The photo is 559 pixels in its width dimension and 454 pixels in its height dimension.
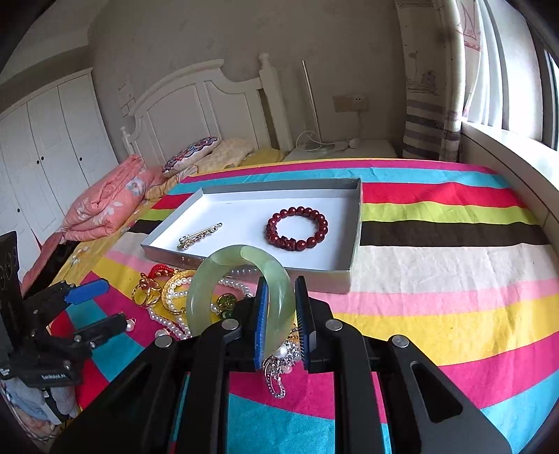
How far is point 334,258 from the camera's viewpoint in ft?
0.696

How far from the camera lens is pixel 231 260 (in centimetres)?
14.6

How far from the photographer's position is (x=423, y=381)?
0.150ft

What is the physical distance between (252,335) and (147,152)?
1.971 m

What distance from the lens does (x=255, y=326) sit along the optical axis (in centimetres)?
7.8

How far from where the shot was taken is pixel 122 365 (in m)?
0.148

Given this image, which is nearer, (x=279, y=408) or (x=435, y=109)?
(x=279, y=408)

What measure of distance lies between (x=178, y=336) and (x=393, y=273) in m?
0.214

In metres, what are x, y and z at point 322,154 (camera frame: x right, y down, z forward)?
(0.183, -0.342, 0.909)

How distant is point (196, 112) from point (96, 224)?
0.908 meters

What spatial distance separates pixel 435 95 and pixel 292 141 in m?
0.789

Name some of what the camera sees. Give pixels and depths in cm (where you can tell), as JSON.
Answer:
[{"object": "jade bangle", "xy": [209, 279]}, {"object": "striped bed", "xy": [436, 265], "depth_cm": 17.1}, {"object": "red bead bracelet", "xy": [297, 229]}, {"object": "grey tray", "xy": [353, 251]}]

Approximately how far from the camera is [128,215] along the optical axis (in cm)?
97.6

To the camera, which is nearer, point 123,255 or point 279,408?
point 279,408

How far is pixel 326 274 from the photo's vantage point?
0.166 m

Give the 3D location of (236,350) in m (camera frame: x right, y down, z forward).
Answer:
(-0.016, 0.043, 0.067)

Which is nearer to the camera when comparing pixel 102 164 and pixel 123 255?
pixel 123 255

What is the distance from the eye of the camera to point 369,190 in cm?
30.8
